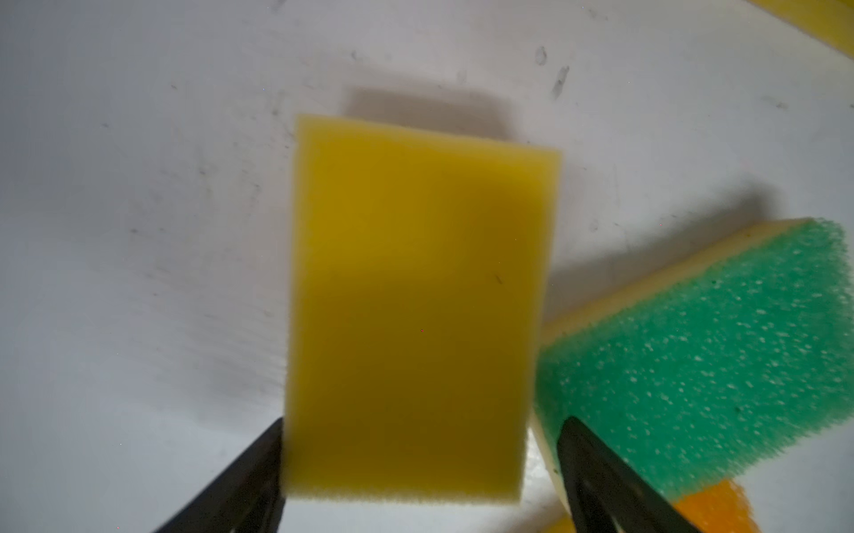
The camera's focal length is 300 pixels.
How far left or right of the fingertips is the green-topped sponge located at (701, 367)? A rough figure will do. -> right 9 centimetres
